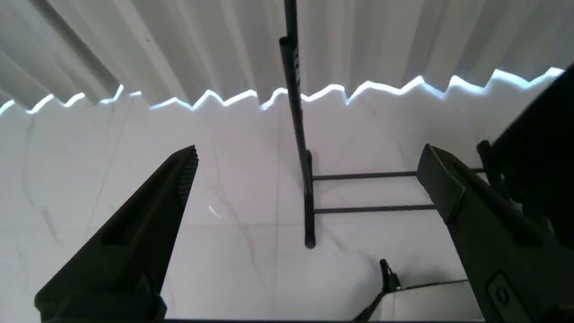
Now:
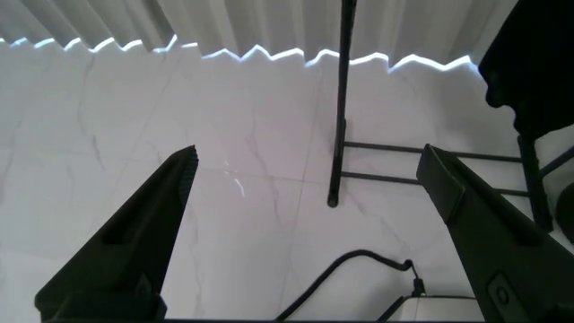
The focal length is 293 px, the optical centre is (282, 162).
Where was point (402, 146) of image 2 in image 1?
[370, 172]
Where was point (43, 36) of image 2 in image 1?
out of view
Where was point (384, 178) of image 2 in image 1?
[357, 209]
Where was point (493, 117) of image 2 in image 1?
[452, 130]
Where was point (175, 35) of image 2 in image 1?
[121, 84]
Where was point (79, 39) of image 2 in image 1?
[13, 102]
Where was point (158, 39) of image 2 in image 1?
[103, 90]
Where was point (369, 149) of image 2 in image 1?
[338, 180]
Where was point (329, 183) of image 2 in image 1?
[304, 223]
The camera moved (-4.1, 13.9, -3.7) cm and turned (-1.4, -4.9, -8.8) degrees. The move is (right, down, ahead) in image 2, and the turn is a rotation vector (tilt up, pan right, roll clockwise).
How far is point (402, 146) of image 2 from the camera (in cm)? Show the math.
In image 1: (370, 172)
Lens distortion: small
Corrected for the turn = (370, 172) rotated by (1.4, 4.9, 8.8) degrees = (396, 181)
Shift in y = 181 - 146 = 35 px
Pixels from centre = 181 - 162 = 19 px
Depth = (focal length * move down - pixels from centre * move ahead) / shift = (293 * 13.9 - 19 * (-3.7)) / 35 = (4072.7 - (-70.3)) / 35 = 4143 / 35 = 118.4 cm
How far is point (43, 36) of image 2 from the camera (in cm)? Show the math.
In image 1: out of view, so can't triangulate
Depth by eye ≈ 169.1 cm
